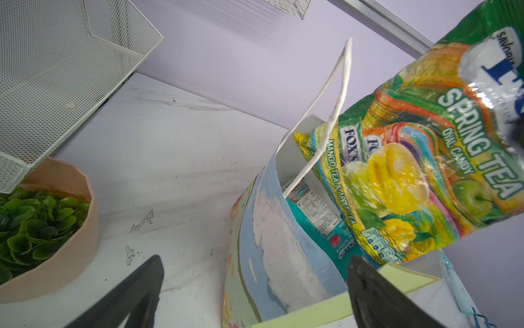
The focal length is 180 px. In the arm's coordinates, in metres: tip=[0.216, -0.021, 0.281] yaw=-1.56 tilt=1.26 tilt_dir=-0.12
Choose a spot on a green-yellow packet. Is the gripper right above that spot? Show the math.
Green-yellow packet: at (411, 176)
Spot straight below the gripper: (187, 321)
Gap right in the image ≈ 0.102 m
Gap up in the image ≈ 0.055 m
Image right, in the arm's axes = (cos(yaw), sin(yaw)) = (cos(-1.56), sin(-1.56)) = (0.011, -1.000)
Image up, in the arm's axes = (-sin(yaw), cos(yaw)) = (1.000, 0.011)
Move = gap right × image right + gap up × image up = 0.102 × (0.011, -1.000) + 0.055 × (1.000, 0.011) = (0.056, -0.101) m
Target = tip + move = (0.216, -0.021) + (0.056, -0.101) = (0.272, -0.122) m
Distance to move = √(0.056² + (-0.101)²) = 0.115 m
Lined up (within 0.02 m)? 0.115 ≥ 0.02, so no
